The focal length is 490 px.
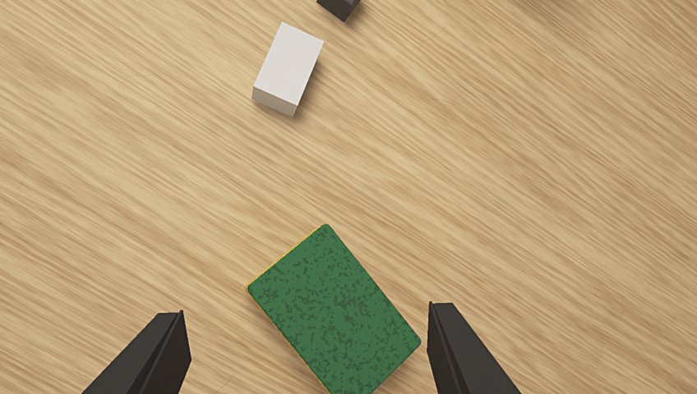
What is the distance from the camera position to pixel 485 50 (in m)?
0.420

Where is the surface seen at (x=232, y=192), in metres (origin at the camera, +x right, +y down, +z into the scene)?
(-0.083, -0.003, 0.347)

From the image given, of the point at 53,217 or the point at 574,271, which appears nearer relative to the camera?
the point at 53,217

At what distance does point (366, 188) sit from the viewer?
1.222ft

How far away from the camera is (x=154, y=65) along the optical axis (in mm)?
348

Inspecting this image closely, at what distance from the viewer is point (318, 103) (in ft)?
1.227

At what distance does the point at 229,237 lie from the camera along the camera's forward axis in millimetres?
341

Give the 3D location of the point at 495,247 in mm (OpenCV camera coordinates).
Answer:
(118, 41, 391)

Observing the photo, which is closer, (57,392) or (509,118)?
(57,392)

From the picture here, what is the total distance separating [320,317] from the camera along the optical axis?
0.309 metres

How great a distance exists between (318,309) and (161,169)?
0.145 meters

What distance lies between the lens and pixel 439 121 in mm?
397

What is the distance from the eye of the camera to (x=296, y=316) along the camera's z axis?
0.305m

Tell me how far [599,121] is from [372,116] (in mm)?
213

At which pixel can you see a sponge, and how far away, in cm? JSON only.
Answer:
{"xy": [334, 314], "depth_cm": 31.1}

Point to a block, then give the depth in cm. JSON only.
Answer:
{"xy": [286, 69], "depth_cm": 34.5}

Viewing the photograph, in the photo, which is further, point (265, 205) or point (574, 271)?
point (574, 271)

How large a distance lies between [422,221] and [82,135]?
0.249 meters

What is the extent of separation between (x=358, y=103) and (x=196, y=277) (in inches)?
6.99
